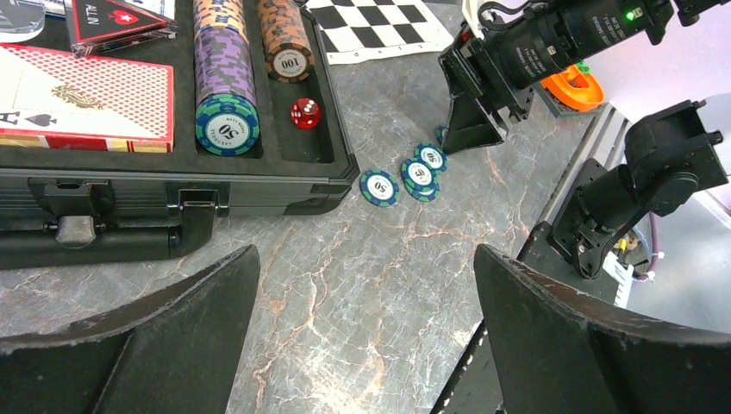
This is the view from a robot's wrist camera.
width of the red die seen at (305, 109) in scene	2.3 centimetres
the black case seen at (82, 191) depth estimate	18.8 centimetres
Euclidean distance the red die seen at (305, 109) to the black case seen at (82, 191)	15.6 centimetres
